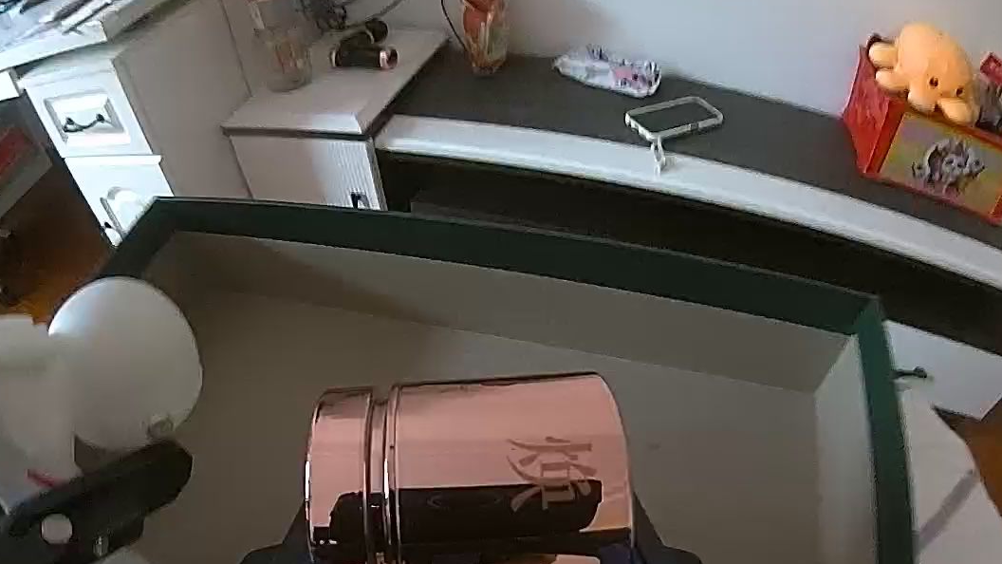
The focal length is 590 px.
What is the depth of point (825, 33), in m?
0.784
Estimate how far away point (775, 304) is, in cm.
17.4
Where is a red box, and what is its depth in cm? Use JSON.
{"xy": [918, 154], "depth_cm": 69.5}
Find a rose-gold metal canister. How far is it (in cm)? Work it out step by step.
Pixel: (487, 497)
Opposite edges: (307, 510), (631, 490)
Apparent size = √((631 − 307)² + (510 − 490)²) = 325 px
Actual size ≈ 5.1 cm
Distance from the camera = focal length × actual size / apparent size = 590 × 5.1 / 325 = 9.3 cm
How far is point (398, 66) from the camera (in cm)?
95.3
